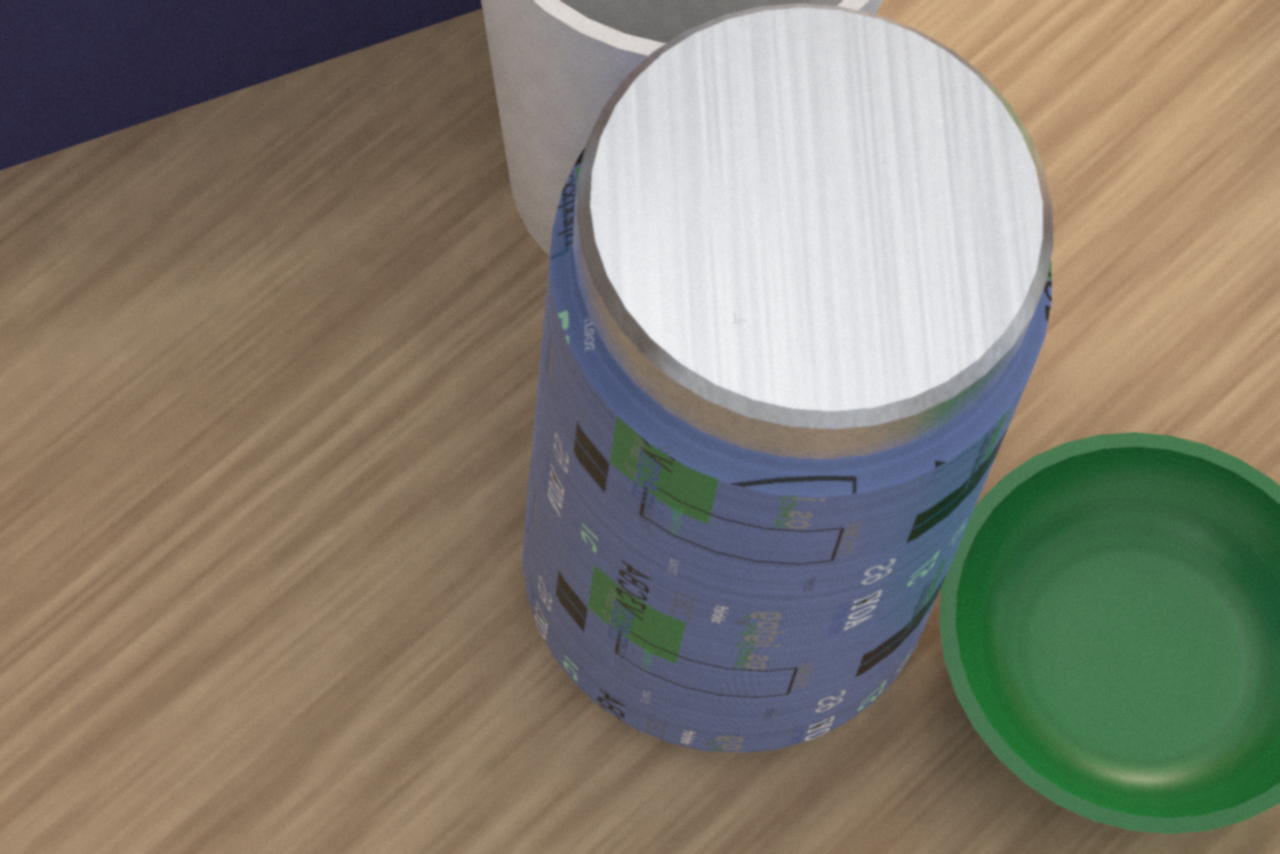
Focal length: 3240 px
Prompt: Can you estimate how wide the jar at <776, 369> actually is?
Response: 0.077 metres.

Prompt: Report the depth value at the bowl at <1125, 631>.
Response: 0.614 metres.

